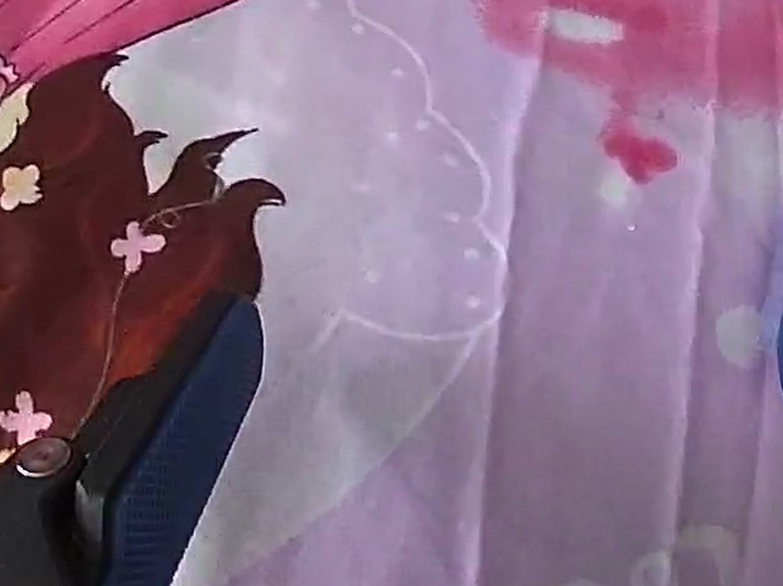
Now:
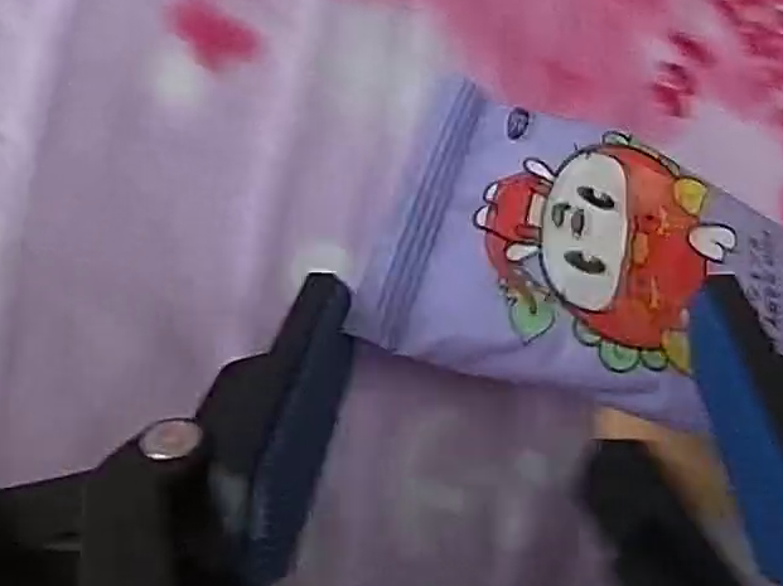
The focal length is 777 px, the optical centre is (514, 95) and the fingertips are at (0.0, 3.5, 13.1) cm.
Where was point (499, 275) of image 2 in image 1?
out of view
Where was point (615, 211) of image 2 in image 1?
out of view
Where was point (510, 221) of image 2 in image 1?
out of view
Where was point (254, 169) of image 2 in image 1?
[688, 254]
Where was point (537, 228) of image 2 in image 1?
out of view
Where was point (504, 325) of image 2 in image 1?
out of view
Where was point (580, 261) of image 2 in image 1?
out of view
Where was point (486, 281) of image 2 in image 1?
out of view
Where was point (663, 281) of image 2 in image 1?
out of view
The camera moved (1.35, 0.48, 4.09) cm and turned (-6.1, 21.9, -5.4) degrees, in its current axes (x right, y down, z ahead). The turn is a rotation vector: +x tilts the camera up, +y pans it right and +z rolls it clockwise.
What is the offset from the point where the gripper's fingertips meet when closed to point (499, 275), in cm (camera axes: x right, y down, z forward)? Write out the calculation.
Match in image 1: out of view, so can't triangulate
Estimated depth: about 12.7 cm
Right of the camera = (x - centre x) * depth / focal length = (499 - 514) * 12.7 / 777 = -0.2 cm
Down from the camera = (y - centre y) * depth / focal length = (275 - 95) * 12.7 / 777 = 2.9 cm
From the fingertips = (right, down, depth) - fingertips = (-0.2, 2.9, 12.7) - (0.0, 3.5, 13.1) = (-0.2, -0.6, -0.4) cm
Between the fingers? yes
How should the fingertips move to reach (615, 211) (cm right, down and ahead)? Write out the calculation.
Match in image 1: out of view, so can't triangulate
Estimated depth: about 13.9 cm
Right of the camera = (x - centre x) * depth / focal length = (615 - 514) * 13.9 / 777 = 1.8 cm
Down from the camera = (y - centre y) * depth / focal length = (211 - 95) * 13.9 / 777 = 2.1 cm
From the fingertips = (right, down, depth) - fingertips = (1.8, 2.1, 13.9) - (0.0, 3.5, 13.1) = (1.8, -1.4, 0.8) cm
Between the fingers? maybe
